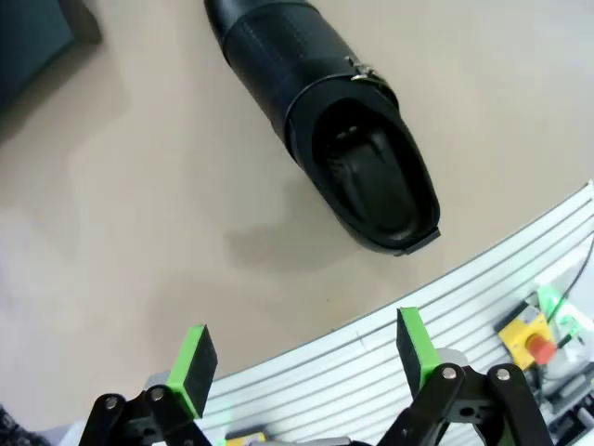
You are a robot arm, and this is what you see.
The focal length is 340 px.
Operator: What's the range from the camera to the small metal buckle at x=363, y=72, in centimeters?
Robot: 19cm
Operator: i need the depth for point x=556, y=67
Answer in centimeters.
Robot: 26cm
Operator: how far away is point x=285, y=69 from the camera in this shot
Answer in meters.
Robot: 0.19m
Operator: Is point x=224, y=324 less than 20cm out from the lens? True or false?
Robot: False
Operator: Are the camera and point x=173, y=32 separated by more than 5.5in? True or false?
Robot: True
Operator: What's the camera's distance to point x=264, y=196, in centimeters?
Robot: 28cm
